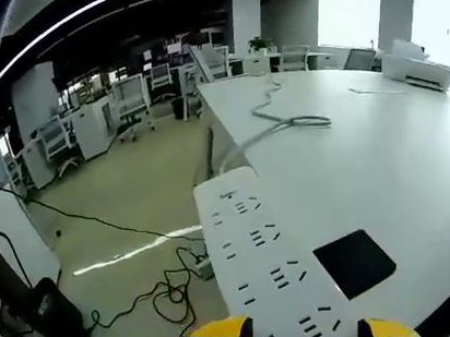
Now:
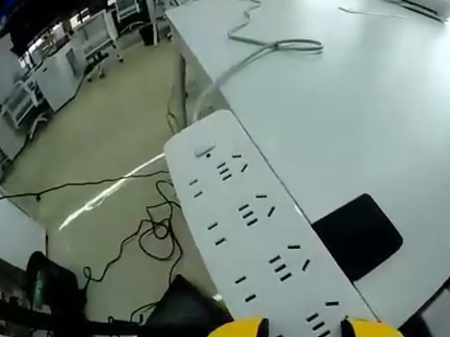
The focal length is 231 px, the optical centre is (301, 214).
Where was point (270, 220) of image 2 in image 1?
[275, 243]
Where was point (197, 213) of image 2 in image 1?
[215, 236]
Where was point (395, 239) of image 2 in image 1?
[389, 265]
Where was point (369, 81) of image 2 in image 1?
[370, 147]
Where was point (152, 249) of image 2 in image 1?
[165, 310]
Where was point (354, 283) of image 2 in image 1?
[351, 299]
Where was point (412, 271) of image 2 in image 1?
[407, 291]
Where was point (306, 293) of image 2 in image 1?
[300, 300]
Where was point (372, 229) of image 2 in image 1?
[367, 257]
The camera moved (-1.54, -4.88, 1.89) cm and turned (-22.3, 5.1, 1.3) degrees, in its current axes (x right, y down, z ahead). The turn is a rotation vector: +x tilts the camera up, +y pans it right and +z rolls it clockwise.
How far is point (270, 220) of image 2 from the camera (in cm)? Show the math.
In image 1: (275, 243)
Lens distortion: small
Without the rotation = (275, 243) rotated by (22.3, -5.1, -1.3) degrees = (252, 152)
Shift in y = 152 - 220 = -68 px
Pixels from centre = 152 - 214 = -62 px
Depth = (focal length * move down - pixels from centre * move ahead) / shift = (231 * (-4.88) - (-62) * 1.89) / (-68) = (-1127.28 - (-117.18)) / (-68) = -1010.1 / (-68) = 14.9 cm
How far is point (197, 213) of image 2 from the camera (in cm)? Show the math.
In image 1: (215, 236)
Lens distortion: too large to triangulate
Depth by eye: about 15.1 cm
